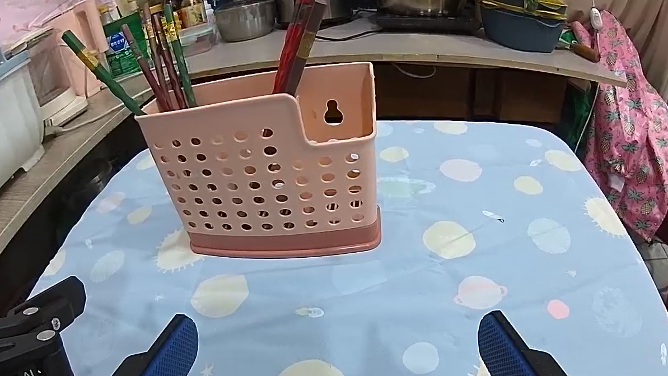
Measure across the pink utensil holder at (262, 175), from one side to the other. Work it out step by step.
True span ~ 15.9 cm
Edge pixels: (252, 74), (271, 257)
Span in pixels = sqrt((271 - 252)**2 + (257 - 74)**2) = 184 px
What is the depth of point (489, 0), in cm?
65.6
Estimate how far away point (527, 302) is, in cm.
23.8
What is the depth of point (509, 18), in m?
0.64
